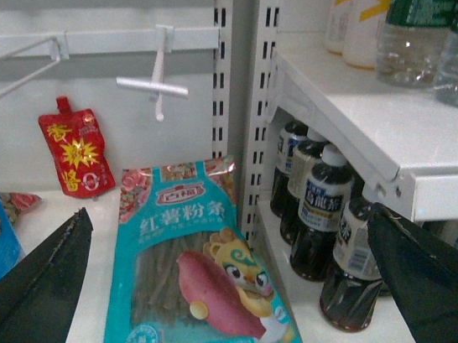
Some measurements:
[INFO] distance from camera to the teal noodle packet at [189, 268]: 394 millimetres
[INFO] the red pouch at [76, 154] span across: 90 millimetres
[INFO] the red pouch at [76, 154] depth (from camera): 563 millimetres
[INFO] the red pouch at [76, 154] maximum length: 180 millimetres
